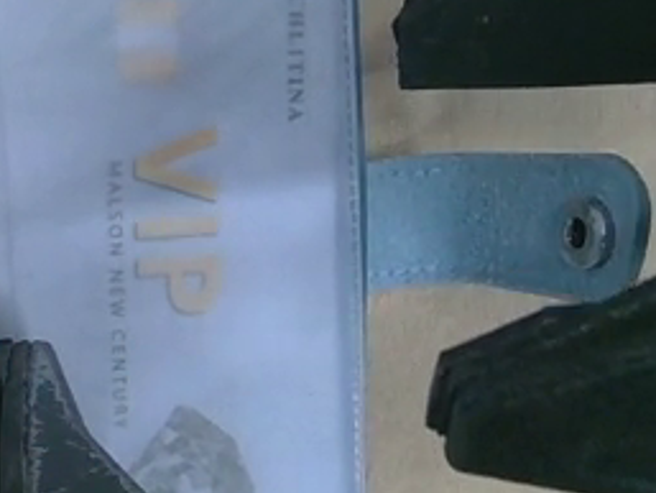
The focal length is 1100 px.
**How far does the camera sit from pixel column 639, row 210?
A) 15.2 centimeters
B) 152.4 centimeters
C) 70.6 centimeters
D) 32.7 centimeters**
A

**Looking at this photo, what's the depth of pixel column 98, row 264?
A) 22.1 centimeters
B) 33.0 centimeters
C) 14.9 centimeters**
C

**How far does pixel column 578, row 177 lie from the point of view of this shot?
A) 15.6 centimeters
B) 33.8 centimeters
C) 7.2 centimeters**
A

